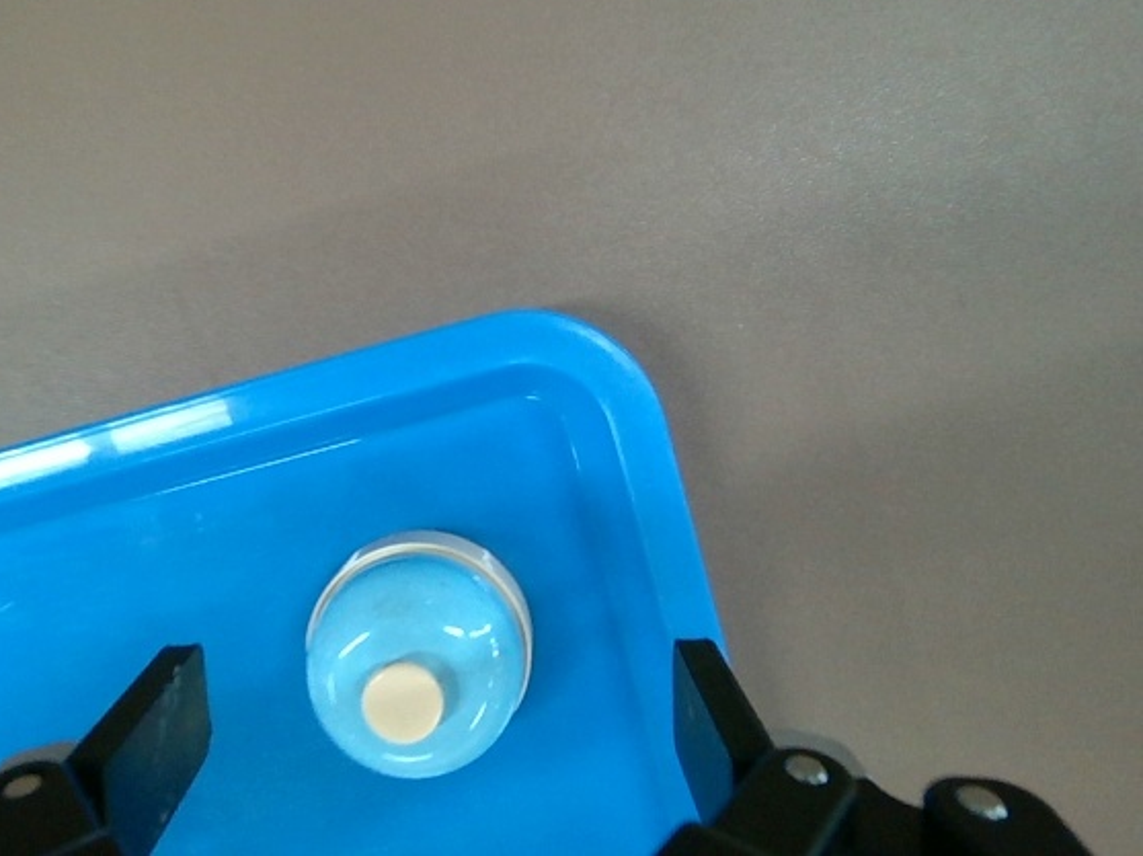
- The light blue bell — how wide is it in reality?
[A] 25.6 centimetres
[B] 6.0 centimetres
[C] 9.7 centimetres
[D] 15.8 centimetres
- B
